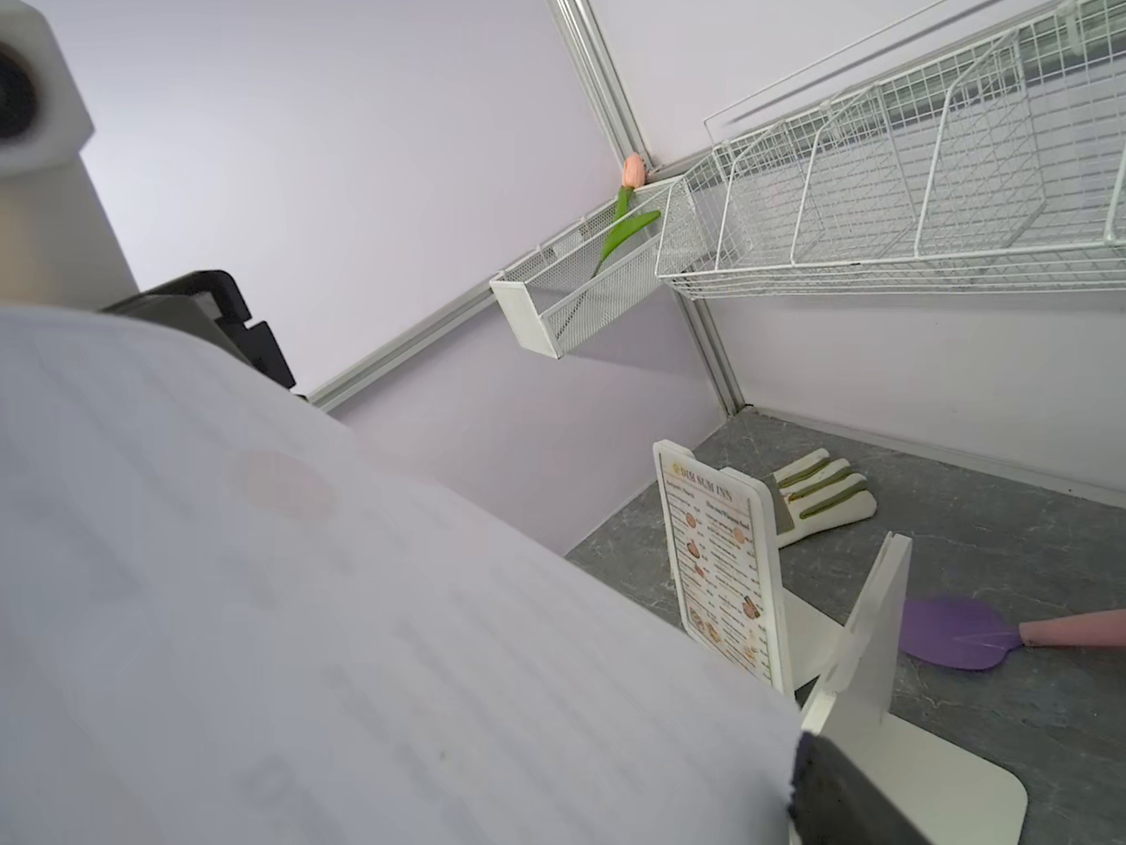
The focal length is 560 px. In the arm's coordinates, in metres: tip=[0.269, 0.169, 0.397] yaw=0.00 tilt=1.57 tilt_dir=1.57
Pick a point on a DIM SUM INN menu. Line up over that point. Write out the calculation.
DIM SUM INN menu: at (714, 502)
Where the gripper would land: below the picture
Offset right in the picture ≈ 0.031 m
Offset up in the picture ≈ 0.353 m
Picture right, in the arm's axes = (cos(yaw), sin(yaw)) = (cos(0.00), sin(0.00)) = (1.000, 0.000)
Picture up, in the arm's axes = (-sin(yaw), cos(yaw)) = (0.000, 1.000)
Move = offset right × picture right + offset up × picture up = 0.031 × (1.000, 0.000) + 0.353 × (0.000, 1.000) = (0.031, 0.353) m
Target = tip + move = (0.269, 0.169) + (0.031, 0.353) = (0.300, 0.522) m
Distance to move = √(0.031² + 0.353²) = 0.354 m
Lined up to begin with (within 0.02 m)? 0.354 ≥ 0.02, so no
